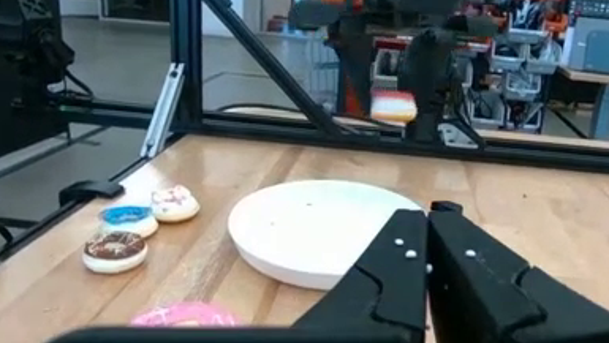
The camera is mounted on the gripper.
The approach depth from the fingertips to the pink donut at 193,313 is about 7 inches.
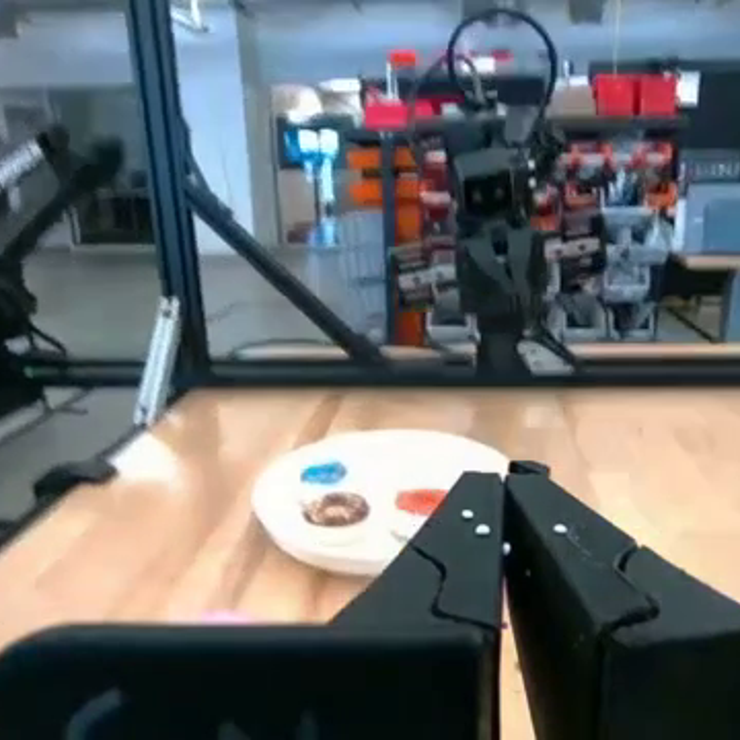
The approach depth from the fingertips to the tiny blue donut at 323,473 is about 14 inches.
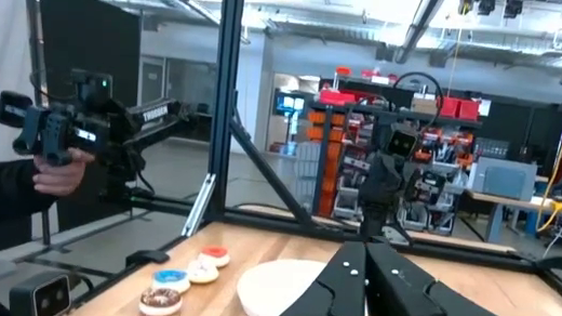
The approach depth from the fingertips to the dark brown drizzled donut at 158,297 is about 10 inches.
